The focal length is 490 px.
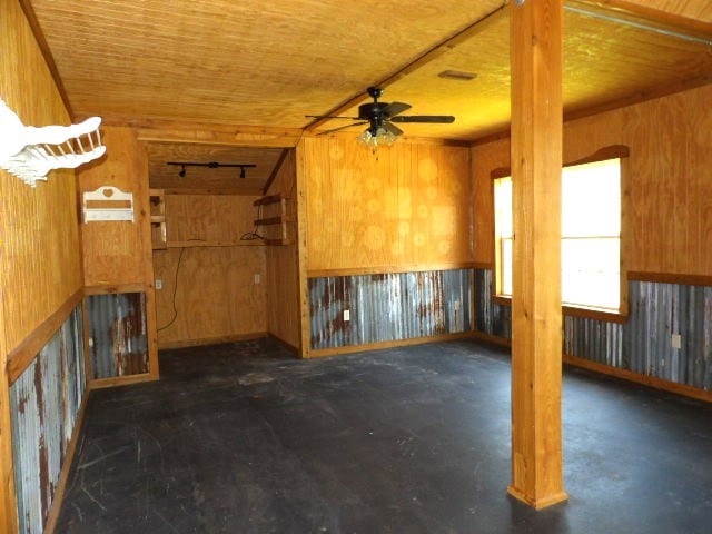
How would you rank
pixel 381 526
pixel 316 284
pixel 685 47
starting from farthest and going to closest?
pixel 316 284 > pixel 685 47 > pixel 381 526

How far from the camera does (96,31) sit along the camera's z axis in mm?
2850

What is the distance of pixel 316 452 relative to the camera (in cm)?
317

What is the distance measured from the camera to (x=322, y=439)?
3361 mm

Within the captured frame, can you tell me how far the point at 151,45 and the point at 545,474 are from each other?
3320 mm

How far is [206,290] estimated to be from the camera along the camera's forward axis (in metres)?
6.71

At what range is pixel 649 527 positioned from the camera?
2236 millimetres

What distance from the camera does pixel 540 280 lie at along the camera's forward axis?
92.5 inches

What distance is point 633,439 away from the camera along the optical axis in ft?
10.4

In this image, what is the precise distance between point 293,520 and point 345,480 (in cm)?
46

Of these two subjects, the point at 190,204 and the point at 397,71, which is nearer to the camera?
the point at 397,71

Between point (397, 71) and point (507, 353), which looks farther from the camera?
point (507, 353)

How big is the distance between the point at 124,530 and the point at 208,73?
296cm

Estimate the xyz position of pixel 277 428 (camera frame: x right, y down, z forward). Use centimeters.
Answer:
(-57, 118, 358)

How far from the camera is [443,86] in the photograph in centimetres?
412

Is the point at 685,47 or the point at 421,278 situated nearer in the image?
the point at 685,47

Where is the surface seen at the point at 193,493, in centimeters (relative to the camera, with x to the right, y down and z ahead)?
(-89, 123, 268)

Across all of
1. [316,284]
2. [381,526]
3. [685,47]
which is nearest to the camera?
[381,526]

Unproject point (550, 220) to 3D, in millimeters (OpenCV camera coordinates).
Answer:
(927, -221, 2357)

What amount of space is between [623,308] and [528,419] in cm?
269

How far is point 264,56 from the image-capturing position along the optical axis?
3318mm

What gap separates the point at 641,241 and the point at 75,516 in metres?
4.62

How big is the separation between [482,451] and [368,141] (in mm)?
2380
